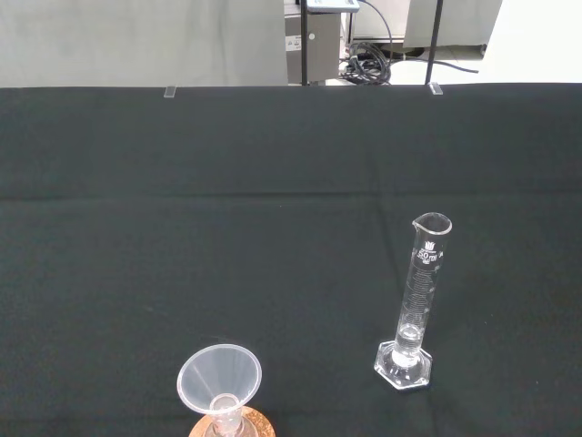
Q: Along the viewing direction, how far away is the cylinder at (x=417, y=301)? [mm] Reply in plain English.
A: Estimated at 502 mm.
Q: Along the viewing direction, how far away is the funnel at (x=219, y=381)? [mm] Reply in plain English.
A: Estimated at 441 mm.
Q: Along the viewing direction, how far away is the point at (x=10, y=157)? [mm] Reply in plain English.
A: Estimated at 871 mm.
Q: Along the viewing direction, how far away is the point at (x=443, y=74)? [mm] Reply in plain English.
A: Estimated at 2481 mm.
